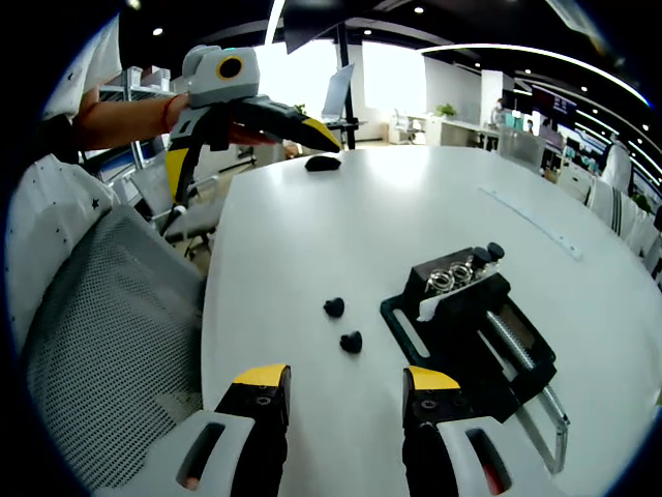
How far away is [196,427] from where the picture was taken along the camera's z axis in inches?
1.80

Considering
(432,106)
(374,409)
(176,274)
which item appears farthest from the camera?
(432,106)

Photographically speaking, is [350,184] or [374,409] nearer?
[374,409]

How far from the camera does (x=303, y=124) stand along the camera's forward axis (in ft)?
0.58

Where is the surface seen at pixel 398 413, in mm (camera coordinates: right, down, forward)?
(41, 107, 130)

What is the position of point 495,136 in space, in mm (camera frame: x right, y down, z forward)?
(2555, -2151, 2506)

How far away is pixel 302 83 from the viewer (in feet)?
9.85

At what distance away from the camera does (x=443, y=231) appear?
0.970 ft

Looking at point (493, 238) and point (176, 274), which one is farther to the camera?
point (493, 238)

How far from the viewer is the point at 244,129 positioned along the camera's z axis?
0.683ft

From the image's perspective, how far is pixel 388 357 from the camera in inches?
6.56

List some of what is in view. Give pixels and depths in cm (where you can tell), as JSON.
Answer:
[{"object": "vise", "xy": [476, 311], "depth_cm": 14.5}, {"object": "mesh chair", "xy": [103, 342]}]

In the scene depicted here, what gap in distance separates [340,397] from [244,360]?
89 mm

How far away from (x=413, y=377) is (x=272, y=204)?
0.39 meters

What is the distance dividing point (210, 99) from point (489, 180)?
0.65m

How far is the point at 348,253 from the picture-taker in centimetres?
27.0

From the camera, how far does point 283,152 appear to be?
7.373 feet

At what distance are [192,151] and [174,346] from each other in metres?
0.18
